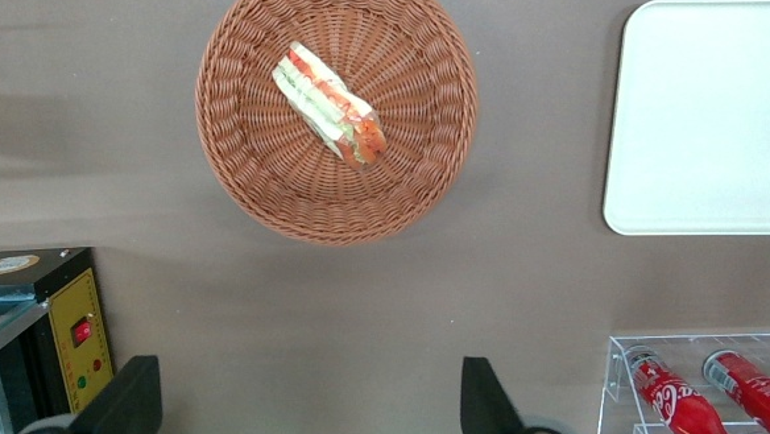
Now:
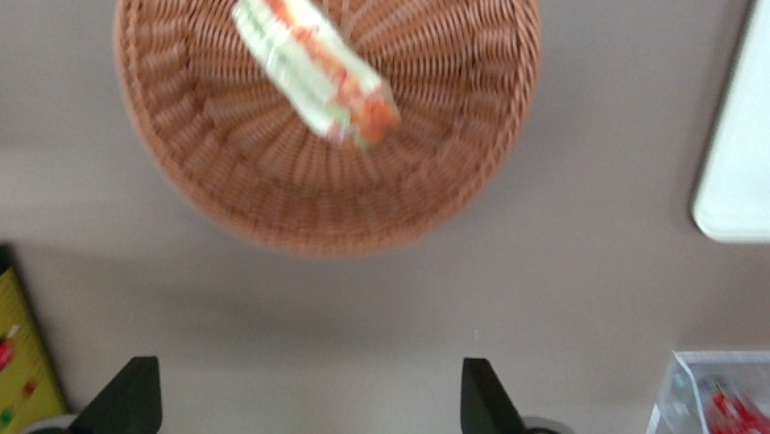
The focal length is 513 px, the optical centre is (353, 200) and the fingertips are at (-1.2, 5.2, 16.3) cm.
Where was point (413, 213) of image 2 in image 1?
[396, 211]
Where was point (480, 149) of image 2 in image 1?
[442, 165]
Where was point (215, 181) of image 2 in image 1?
[254, 192]
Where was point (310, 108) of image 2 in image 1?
[327, 126]
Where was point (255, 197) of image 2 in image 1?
[282, 205]
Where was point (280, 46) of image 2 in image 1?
[306, 92]
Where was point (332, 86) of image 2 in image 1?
[341, 111]
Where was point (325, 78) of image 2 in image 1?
[336, 107]
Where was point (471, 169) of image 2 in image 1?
[436, 179]
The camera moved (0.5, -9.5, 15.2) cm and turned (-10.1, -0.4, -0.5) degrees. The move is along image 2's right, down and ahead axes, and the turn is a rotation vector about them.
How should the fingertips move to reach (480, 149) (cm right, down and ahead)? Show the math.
Match in image 1: (442, 165)
Lens distortion: small
With the camera's turn undone = (442, 165) rotated by (10.1, 0.4, 0.5) degrees = (449, 73)
Disparity in y = 73 − 149 = -76 px
Pixels from centre = 73 − 200 = -127 px
Depth = (focal length × move down − pixels from centre × move ahead) ÷ disparity = (513 × (-9.5) − (-127) × 15.2) ÷ (-76) = (-4873.5 − (-1930.4)) ÷ (-76) = -2943.1 ÷ (-76) = 38.7 cm
Right of the camera = (x − centre x) × depth ÷ focal length = (480 − 353) × 38.7 ÷ 513 = 9.6 cm
Down from the camera = (y − centre y) × depth ÷ focal length = (149 − 200) × 38.7 ÷ 513 = -3.8 cm
Offset = (right, down, depth) − fingertips = (9.6, -3.8, 38.7) − (-1.2, 5.2, 16.3) = (10.8, -9.0, 22.4) cm
If I closed now, would that point be between the fingertips? no
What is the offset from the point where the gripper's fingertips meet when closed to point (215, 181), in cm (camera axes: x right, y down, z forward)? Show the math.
Match in image 1: (254, 192)
Lens distortion: small
With the camera's turn undone = (254, 192) rotated by (10.1, 0.4, 0.5) degrees = (256, 100)
Disparity in y = 100 − 181 = -81 px
Pixels from centre = 100 − 200 = -100 px
Depth = (focal length × move down − pixels from centre × move ahead) ÷ disparity = (513 × (-9.5) − (-100) × 15.2) ÷ (-81) = (-4873.5 − (-1520)) ÷ (-81) = -3353.5 ÷ (-81) = 41.4 cm
Right of the camera = (x − centre x) × depth ÷ focal length = (215 − 353) × 41.4 ÷ 513 = -11.1 cm
Down from the camera = (y − centre y) × depth ÷ focal length = (181 − 200) × 41.4 ÷ 513 = -1.5 cm
Offset = (right, down, depth) − fingertips = (-11.1, -1.5, 41.4) − (-1.2, 5.2, 16.3) = (-9.9, -6.7, 25.1) cm
If I closed now, would that point be between the fingertips? no
